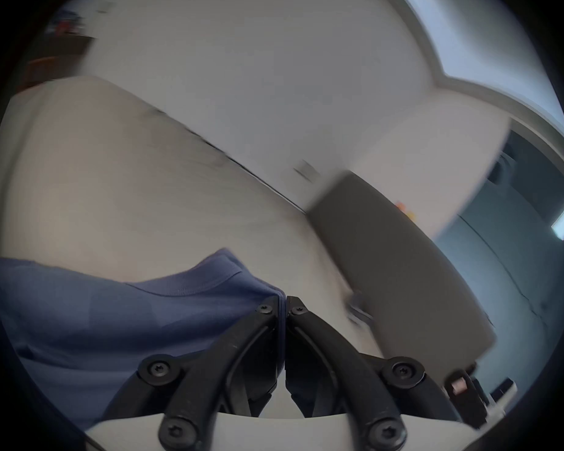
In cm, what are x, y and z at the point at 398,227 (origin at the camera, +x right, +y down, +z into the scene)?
(62.1, 1.1, 79.6)

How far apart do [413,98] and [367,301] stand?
1658mm

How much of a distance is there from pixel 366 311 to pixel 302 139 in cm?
109.4

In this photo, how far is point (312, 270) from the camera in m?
0.713

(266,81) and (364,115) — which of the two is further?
(364,115)

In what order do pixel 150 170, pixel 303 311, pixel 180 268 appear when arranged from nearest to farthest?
pixel 303 311 → pixel 180 268 → pixel 150 170

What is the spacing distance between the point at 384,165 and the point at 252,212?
1.029 m

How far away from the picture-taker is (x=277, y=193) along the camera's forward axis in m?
1.217

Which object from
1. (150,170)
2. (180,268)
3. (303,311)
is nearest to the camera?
(303,311)

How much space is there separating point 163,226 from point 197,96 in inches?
33.60

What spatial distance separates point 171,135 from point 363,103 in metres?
1.230

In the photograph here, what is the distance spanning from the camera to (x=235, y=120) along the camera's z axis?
879 mm

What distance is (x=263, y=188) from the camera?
41.34 inches

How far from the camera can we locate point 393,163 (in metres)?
1.032

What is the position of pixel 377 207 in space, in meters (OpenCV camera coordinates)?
(0.578, -0.108, 0.943)

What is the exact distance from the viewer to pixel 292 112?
0.924 m

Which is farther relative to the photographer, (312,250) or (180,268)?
(312,250)

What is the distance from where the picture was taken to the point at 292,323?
0.262 feet

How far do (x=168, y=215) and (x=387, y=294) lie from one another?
921 mm

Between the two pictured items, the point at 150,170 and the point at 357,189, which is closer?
the point at 150,170

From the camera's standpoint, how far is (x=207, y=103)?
2.513ft

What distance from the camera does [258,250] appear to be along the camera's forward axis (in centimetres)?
54.0

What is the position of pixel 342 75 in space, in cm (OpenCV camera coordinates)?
(39.4, -97.2, 80.1)
